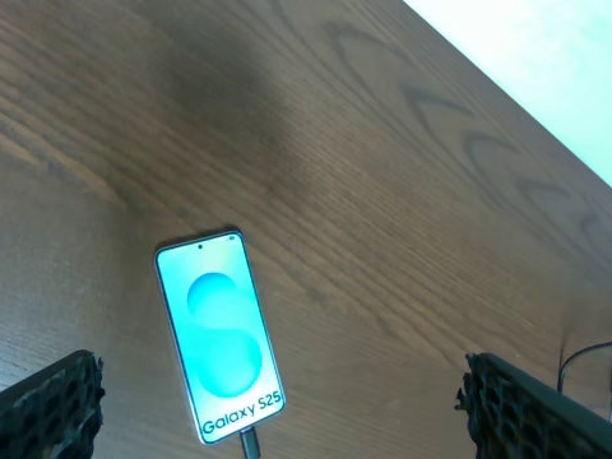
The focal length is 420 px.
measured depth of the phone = 12.1 inches.
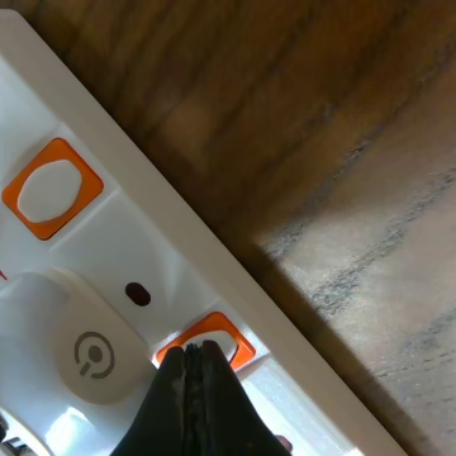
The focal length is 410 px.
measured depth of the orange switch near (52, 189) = 3.7 inches.
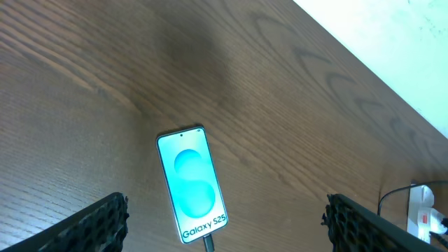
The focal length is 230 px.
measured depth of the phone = 12.2 inches.
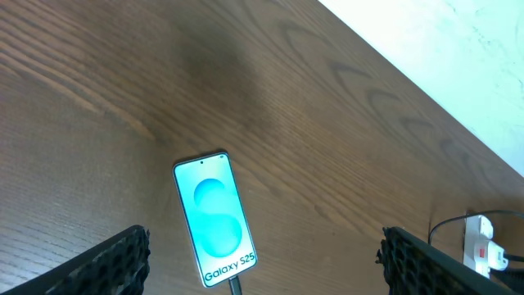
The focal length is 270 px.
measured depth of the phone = 12.4 inches.
